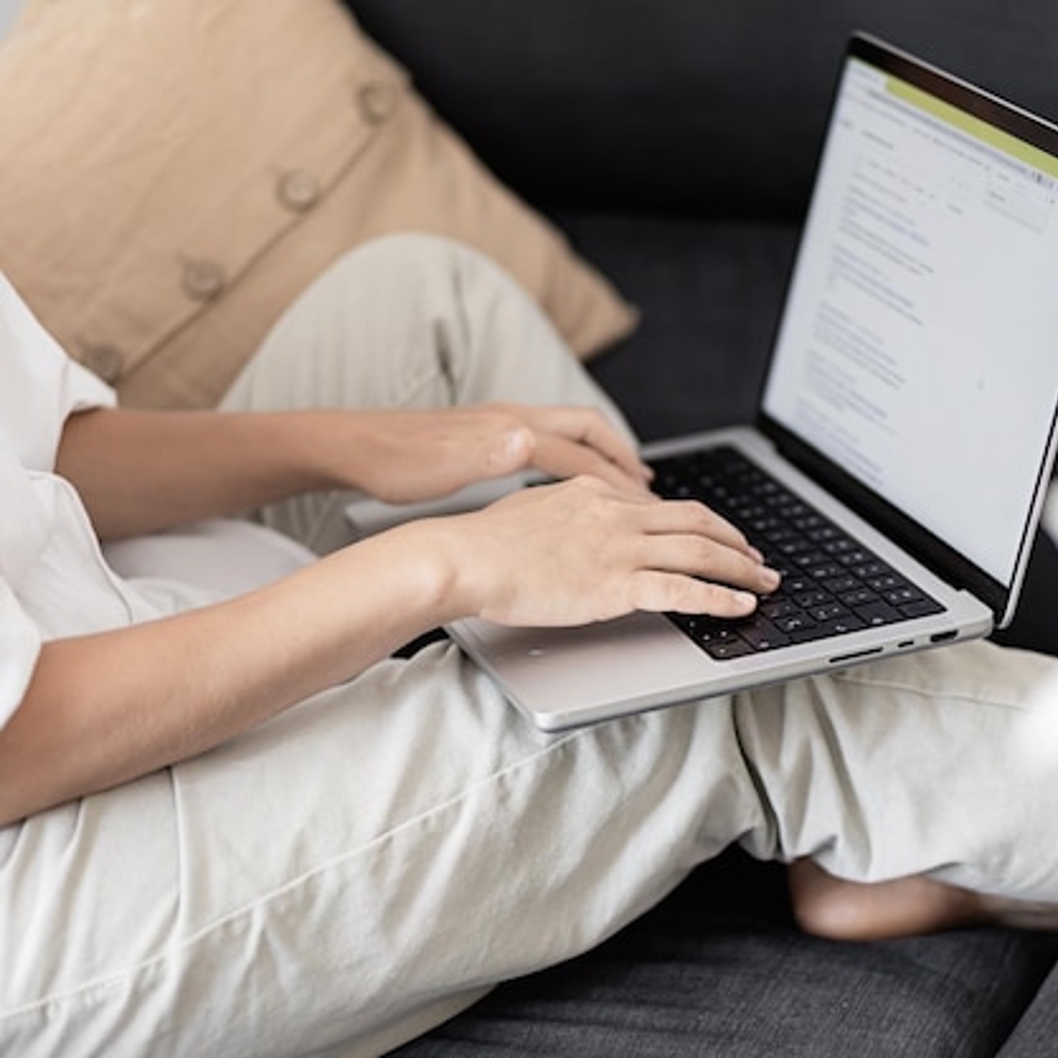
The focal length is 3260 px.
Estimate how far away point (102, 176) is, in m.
1.636
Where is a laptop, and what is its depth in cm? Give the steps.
Location: (871, 407)
Opposite edges: (673, 704), (1054, 125)
Size in the image = sqrt((1054 - 673)^2 + (704 - 125)^2) = 693 px
True size: about 30.0 cm
Depth = focal length * true size / size in the image = 3260 * 30.0 / 693 = 141.1 cm
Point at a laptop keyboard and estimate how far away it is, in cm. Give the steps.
Location: (790, 549)
Opposite edges: (653, 460), (876, 625)
Size in the image = sqrt((876 - 653)^2 + (625 - 460)^2) = 277 px
True size: about 12.0 cm
Depth = focal length * true size / size in the image = 3260 * 12.0 / 277 = 141.2 cm
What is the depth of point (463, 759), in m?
1.318
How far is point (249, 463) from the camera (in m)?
1.476
